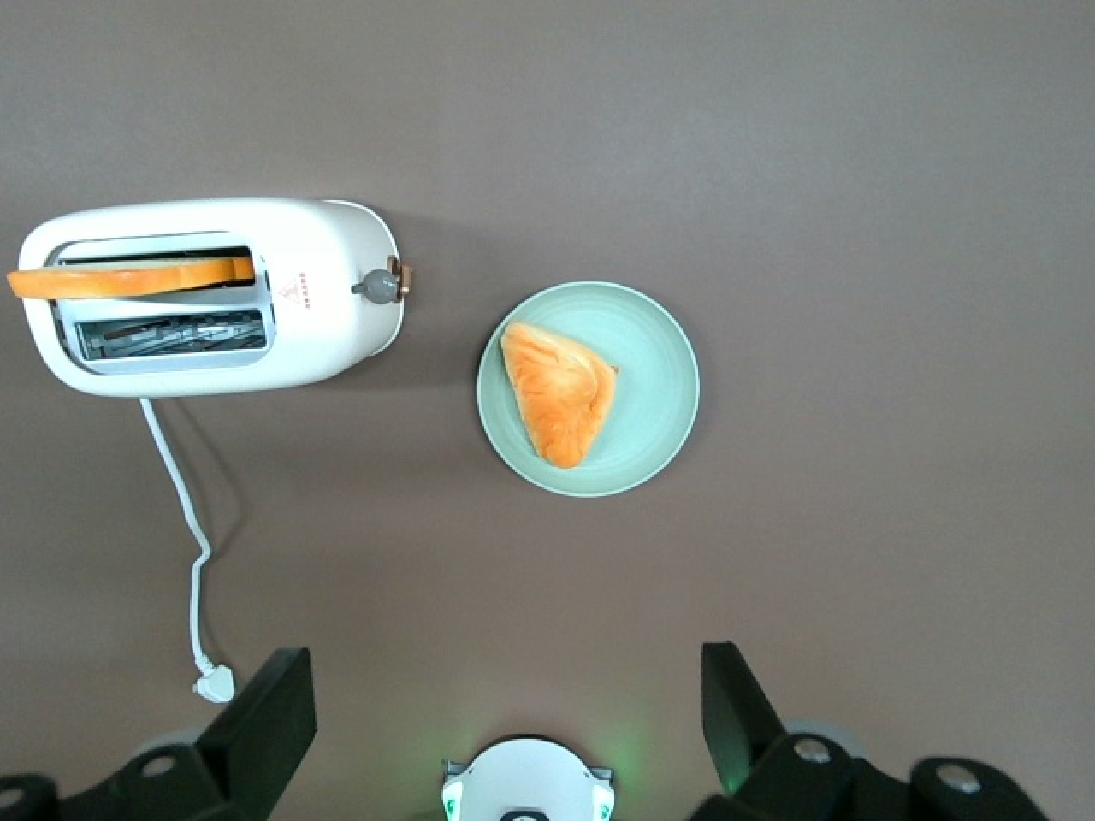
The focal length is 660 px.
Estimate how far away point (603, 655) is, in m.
0.688
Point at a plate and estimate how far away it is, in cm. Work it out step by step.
Pixel: (609, 317)
Opposite edges: (478, 389), (698, 389)
Apparent span = 698 - 478 = 220 px
True span ≈ 20.1 cm
Distance from the camera = focal length × true span / apparent span = 660 × 20.1 / 220 = 60.3 cm
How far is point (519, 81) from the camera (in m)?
0.551
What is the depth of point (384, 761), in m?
0.723
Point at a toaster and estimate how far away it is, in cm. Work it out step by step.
Pixel: (313, 307)
Opposite edges: (204, 201), (217, 392)
Apparent span = √((217 - 204)² + (392 - 201)²) = 191 px
True span ≈ 12.8 cm
Distance from the camera = focal length × true span / apparent span = 660 × 12.8 / 191 = 44.2 cm
